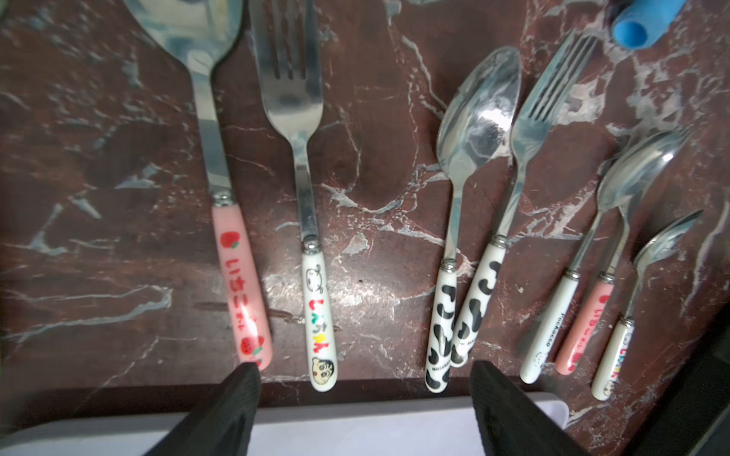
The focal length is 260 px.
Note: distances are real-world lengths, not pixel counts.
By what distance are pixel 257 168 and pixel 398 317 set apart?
110mm

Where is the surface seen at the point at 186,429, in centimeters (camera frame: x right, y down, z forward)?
(-4.4, 4.7, 6.3)

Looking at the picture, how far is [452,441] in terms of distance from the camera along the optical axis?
21.0 centimetres

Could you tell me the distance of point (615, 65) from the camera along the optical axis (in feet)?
0.451

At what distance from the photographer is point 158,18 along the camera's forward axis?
0.260ft

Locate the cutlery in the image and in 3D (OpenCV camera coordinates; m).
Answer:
(473, 130), at (0.048, -0.039, 0.113)

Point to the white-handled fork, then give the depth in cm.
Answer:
[320, 323], 12.8 cm

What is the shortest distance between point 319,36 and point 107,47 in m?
0.071

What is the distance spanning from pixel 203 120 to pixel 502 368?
24.4 cm

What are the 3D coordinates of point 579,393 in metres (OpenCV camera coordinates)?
(0.211, 0.153, 0.249)

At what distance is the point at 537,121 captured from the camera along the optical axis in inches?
5.25

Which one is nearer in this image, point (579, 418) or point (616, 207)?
point (616, 207)

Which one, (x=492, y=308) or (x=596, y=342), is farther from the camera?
(x=596, y=342)

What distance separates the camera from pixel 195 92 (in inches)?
3.53

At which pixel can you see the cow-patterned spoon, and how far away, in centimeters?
[438, 339], 15.4 centimeters

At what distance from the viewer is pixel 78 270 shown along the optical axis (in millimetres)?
103

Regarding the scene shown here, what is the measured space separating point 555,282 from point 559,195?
0.064 m

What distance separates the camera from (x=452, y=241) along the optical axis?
0.466 ft

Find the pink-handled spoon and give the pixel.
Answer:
[241, 292]

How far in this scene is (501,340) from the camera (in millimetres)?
189

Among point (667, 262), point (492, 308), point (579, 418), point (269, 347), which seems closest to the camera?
point (269, 347)
